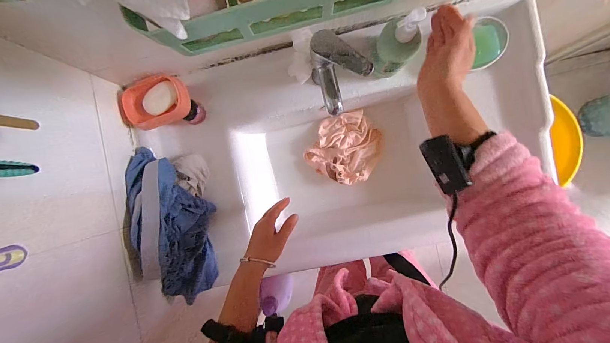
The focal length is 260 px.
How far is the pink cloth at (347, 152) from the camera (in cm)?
64.4
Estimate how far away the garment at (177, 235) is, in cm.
52.0
